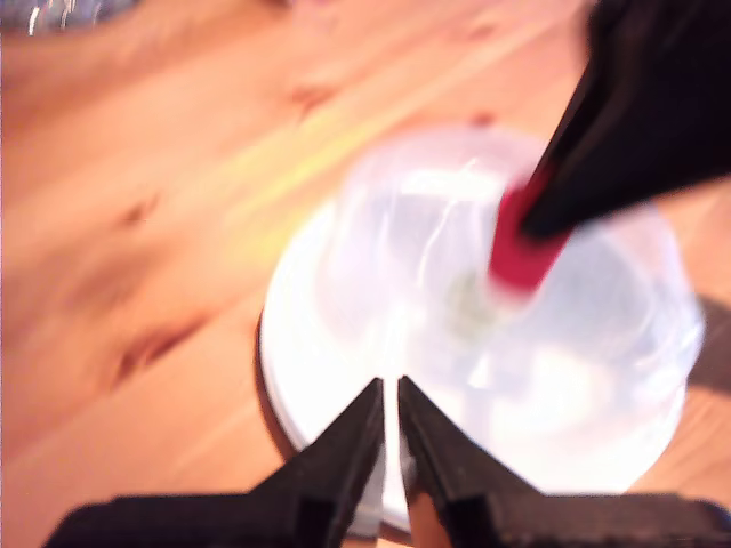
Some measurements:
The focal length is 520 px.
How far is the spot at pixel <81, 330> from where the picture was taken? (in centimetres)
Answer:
26.5 centimetres
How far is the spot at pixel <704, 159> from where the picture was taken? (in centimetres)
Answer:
15.0 centimetres
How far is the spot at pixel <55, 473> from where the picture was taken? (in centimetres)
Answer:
22.8 centimetres
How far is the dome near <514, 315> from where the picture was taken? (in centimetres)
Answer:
27.8 centimetres
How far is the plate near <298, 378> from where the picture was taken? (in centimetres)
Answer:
24.3 centimetres
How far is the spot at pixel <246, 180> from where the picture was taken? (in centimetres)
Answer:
32.5 centimetres
